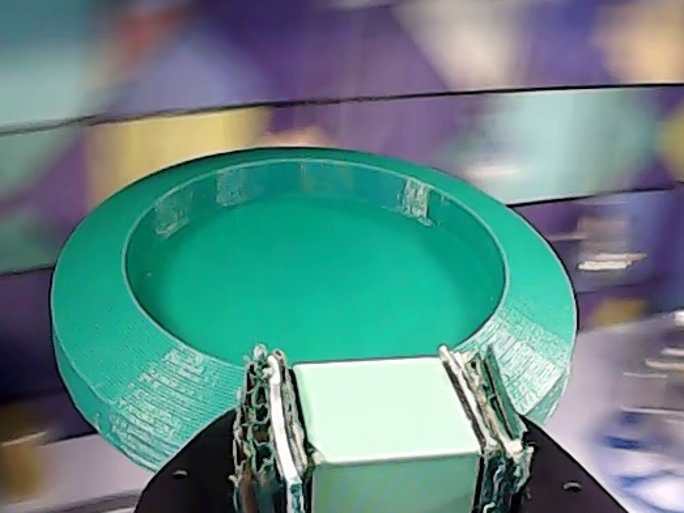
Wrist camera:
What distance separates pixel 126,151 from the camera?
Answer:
~34.5cm
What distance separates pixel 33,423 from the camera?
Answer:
~37.6cm
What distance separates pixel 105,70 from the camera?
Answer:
~33.0cm
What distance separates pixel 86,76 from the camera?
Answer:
~32.8cm
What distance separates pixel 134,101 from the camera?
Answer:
~33.9cm
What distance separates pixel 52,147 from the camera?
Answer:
~33.4cm
